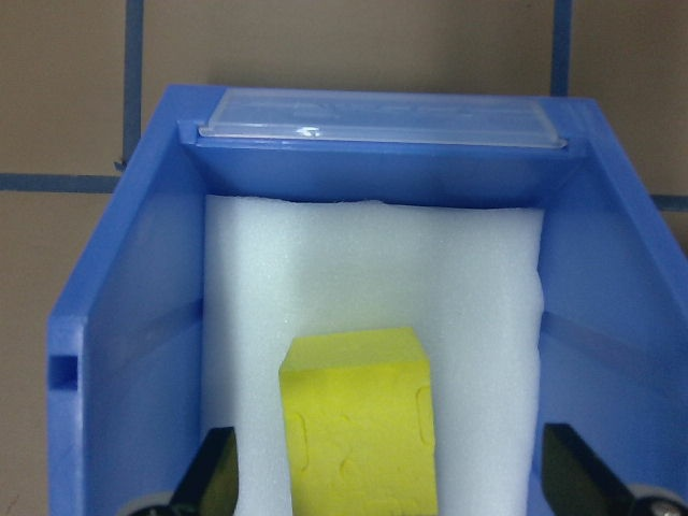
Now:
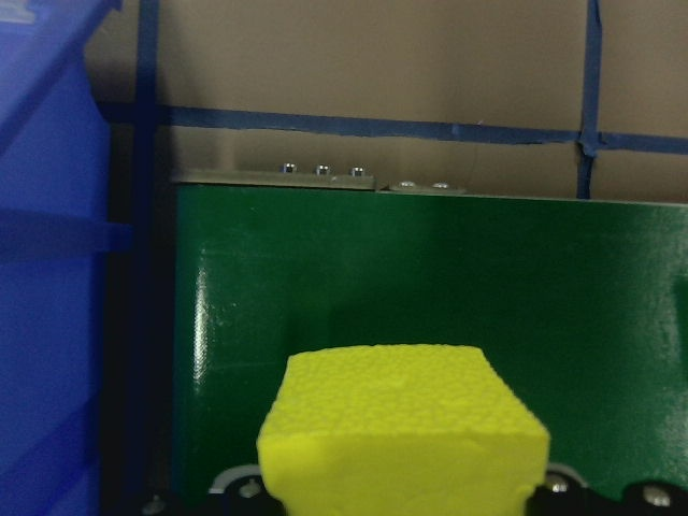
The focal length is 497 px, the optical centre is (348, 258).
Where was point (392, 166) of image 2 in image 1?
out of view
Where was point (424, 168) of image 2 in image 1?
out of view
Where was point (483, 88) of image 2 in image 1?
out of view
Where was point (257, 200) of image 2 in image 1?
out of view
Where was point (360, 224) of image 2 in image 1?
out of view
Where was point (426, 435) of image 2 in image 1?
moved
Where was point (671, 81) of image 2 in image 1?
out of view
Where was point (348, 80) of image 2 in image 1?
out of view
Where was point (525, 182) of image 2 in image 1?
out of view
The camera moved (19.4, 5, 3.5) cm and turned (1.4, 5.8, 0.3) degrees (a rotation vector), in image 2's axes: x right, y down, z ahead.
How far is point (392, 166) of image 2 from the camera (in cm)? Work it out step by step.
Match in image 1: out of view, so can't triangulate
Estimated depth ≈ 27.2 cm
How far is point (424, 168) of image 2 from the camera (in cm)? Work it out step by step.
Match in image 1: out of view, so can't triangulate
Estimated depth ≈ 27.4 cm
